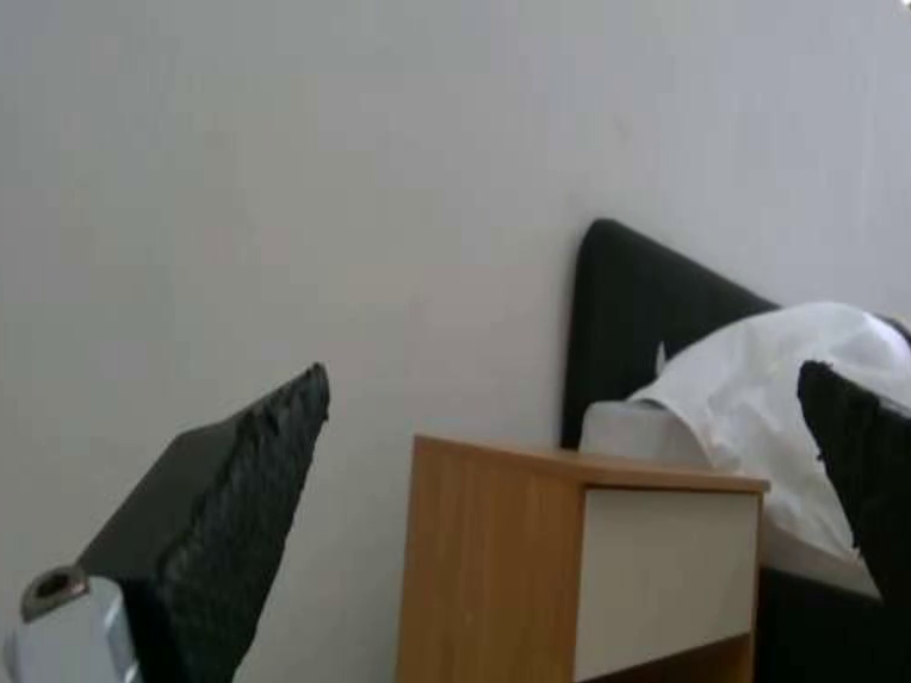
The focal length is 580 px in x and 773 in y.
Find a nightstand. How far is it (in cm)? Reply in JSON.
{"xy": [577, 604], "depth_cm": 54.5}
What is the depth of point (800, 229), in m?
1.78
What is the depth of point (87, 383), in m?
0.69
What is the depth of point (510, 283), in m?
1.10
